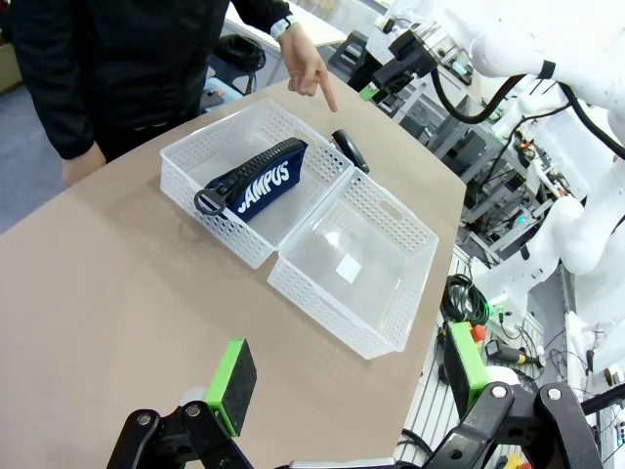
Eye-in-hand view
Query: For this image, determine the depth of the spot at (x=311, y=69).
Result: 57.7 cm
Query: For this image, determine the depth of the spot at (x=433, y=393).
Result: 70.4 cm
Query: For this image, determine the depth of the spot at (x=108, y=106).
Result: 53.1 cm
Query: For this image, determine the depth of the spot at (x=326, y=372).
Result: 46.6 cm
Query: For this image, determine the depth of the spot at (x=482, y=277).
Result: 96.4 cm
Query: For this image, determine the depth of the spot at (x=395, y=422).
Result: 46.7 cm
